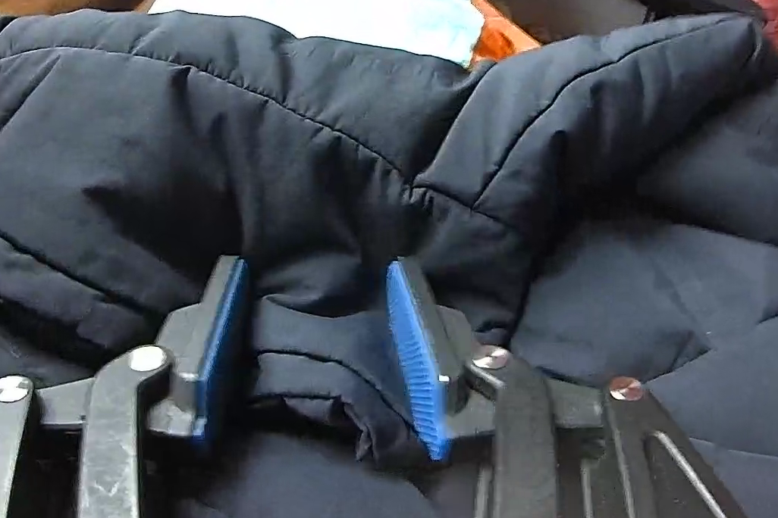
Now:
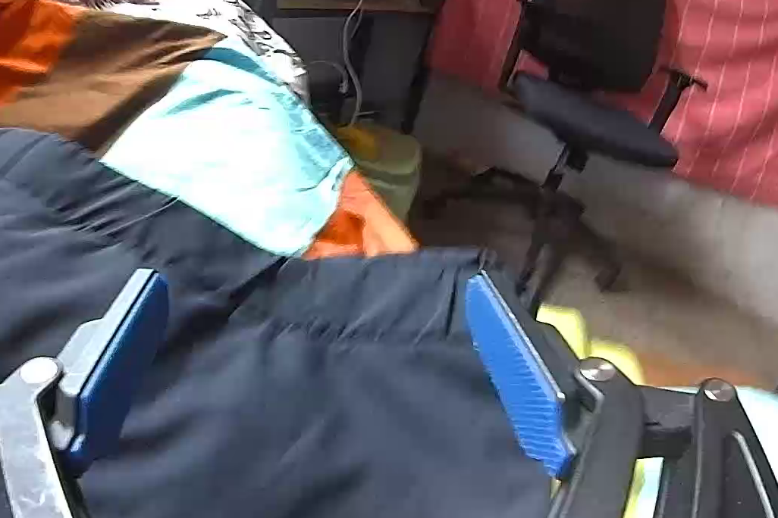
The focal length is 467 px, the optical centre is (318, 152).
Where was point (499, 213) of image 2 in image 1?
hidden
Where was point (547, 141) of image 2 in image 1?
[625, 12]
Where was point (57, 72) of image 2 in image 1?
out of view
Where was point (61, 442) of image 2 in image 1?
on the gripper
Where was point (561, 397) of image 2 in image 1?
on the gripper
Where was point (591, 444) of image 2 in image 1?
on the gripper
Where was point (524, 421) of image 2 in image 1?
on the gripper
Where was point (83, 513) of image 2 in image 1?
on the gripper
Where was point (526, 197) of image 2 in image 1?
hidden
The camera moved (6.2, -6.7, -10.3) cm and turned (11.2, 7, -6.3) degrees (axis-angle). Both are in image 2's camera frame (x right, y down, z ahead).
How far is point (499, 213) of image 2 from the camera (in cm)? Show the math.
Match in image 1: hidden, so can't triangulate
Depth by eye ≈ 152.4 cm
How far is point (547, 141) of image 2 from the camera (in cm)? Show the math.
Match in image 1: (625, 12)
Lens distortion: too large to triangulate
Depth by eye ≈ 154.7 cm
